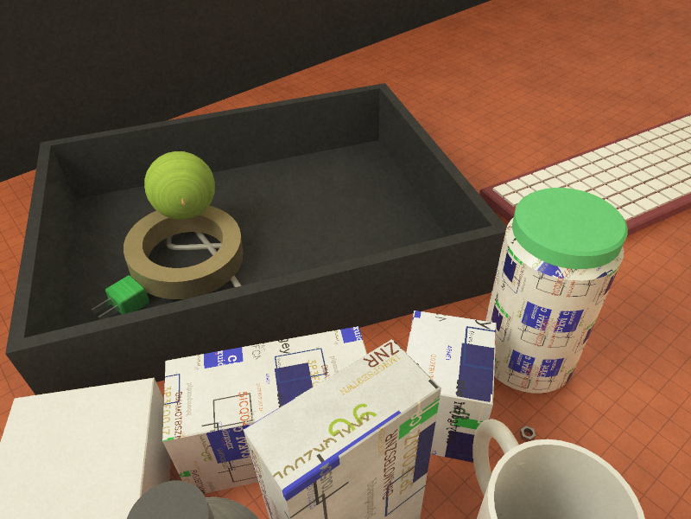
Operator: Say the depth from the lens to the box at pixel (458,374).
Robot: 0.360m
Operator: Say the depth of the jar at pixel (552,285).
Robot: 0.353m
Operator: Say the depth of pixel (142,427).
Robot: 0.359m
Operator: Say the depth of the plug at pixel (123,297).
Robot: 0.493m
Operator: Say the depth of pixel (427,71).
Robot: 0.871m
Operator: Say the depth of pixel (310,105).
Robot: 0.656m
